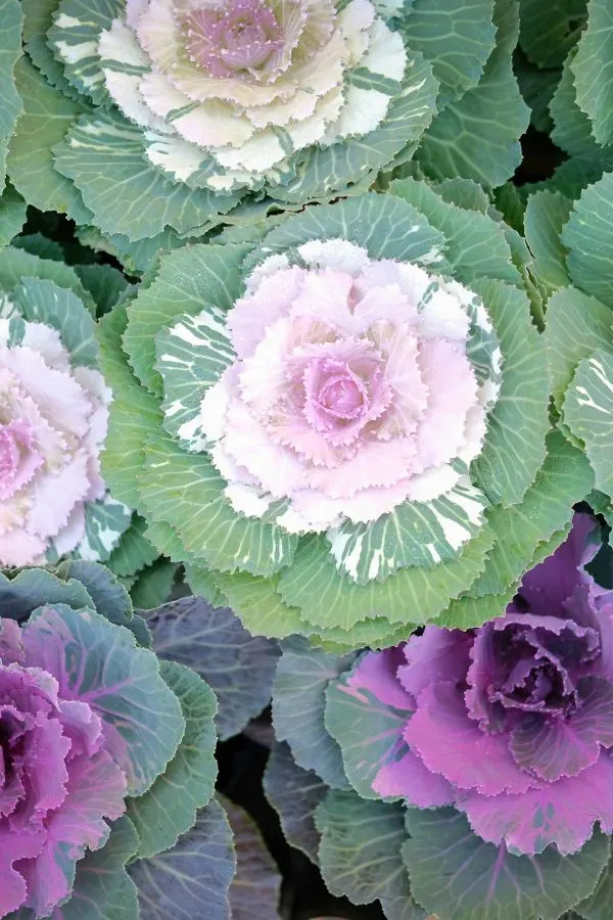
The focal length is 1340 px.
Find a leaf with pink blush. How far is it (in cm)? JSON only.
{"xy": [109, 686], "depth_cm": 81.9}
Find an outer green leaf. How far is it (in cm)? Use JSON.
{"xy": [514, 400], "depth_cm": 76.3}
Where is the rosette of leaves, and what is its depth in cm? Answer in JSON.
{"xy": [332, 404], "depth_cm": 74.9}
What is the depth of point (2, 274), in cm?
91.7
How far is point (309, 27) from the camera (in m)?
0.81
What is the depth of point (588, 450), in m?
0.76
